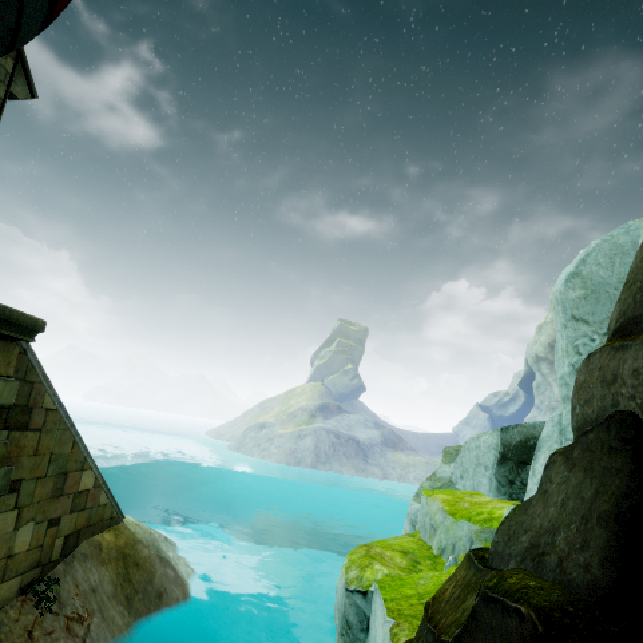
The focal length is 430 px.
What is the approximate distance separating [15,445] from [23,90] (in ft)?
22.6

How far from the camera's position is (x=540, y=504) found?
10.1ft

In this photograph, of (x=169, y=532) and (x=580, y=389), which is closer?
(x=580, y=389)

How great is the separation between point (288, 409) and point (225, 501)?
105 feet

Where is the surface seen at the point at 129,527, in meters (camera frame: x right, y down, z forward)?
(-4.44, 4.73, 9.22)

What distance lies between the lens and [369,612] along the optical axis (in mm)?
5145

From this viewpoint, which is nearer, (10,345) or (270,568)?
(10,345)

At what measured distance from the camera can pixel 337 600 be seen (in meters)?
5.84

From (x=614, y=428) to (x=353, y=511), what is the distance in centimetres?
3836

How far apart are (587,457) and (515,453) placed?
7323mm

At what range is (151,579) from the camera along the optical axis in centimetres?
855

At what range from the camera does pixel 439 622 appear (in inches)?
131

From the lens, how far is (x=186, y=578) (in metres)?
10.0

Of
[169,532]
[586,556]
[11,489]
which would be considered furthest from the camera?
[169,532]

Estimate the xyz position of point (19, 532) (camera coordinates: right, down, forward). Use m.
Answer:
(-4.69, 3.28, 6.05)

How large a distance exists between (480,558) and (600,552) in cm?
159

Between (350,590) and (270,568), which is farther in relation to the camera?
(270,568)

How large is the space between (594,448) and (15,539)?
298 inches

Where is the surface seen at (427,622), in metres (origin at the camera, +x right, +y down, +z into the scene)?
(0.85, 2.49, 3.54)

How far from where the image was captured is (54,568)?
697 centimetres

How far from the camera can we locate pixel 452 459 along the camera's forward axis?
11171 mm

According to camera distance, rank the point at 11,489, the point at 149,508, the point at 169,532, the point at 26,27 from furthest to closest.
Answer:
1. the point at 149,508
2. the point at 169,532
3. the point at 11,489
4. the point at 26,27

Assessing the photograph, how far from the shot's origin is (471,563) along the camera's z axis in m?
3.62
